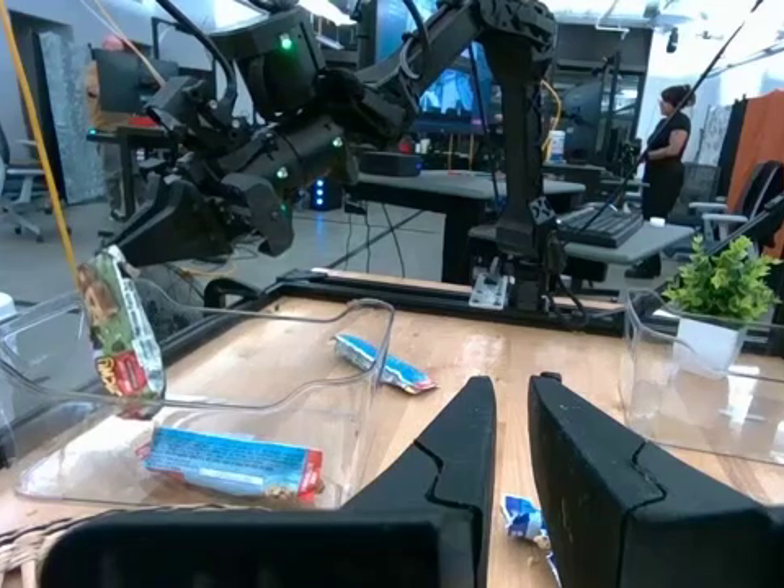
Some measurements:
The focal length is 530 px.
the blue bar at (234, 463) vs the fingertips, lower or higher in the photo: lower
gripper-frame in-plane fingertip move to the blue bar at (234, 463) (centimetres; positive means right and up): (-16.4, -17.3)
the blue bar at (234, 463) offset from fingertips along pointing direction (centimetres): 20.3
